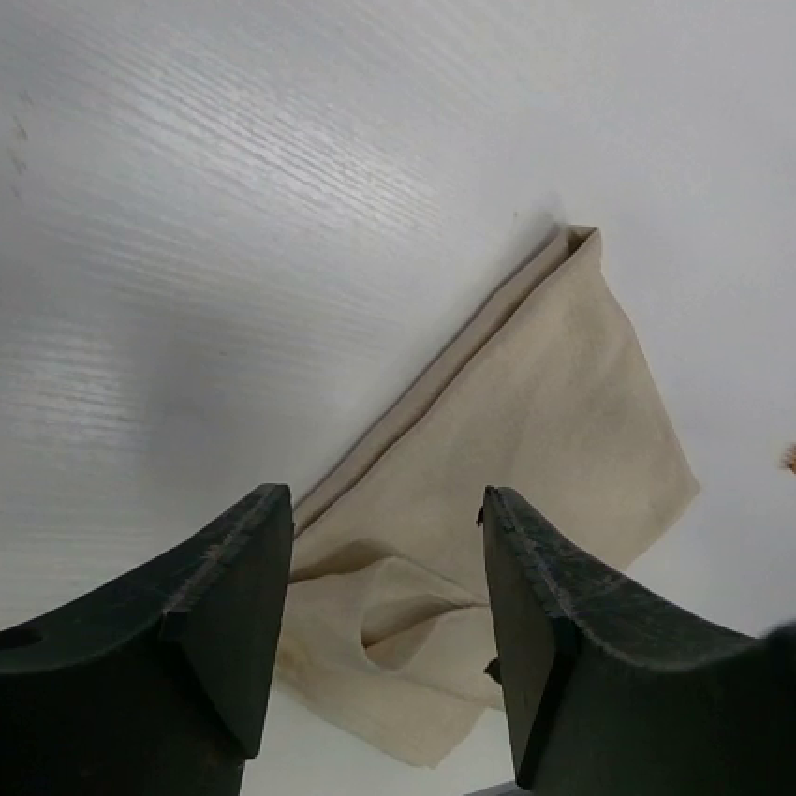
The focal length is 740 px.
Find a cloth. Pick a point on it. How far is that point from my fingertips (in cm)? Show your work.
Where the fingertips would meet: at (386, 497), depth ≈ 14.9 cm
Cloth: at (542, 405), depth ≈ 34.8 cm
Forward = object depth - fingertip depth = 34.8 - 14.9 = 19.9 cm
Right of the fingertips ≈ 6.6 cm
Down from the fingertips ≈ -2.2 cm
Distance = √(forward² + right² + down²) = √(19.9² + 6.6² + (-2.2)²) = 21.1 cm
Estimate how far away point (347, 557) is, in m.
0.31
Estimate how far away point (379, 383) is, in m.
0.29
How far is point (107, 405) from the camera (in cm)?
22.5
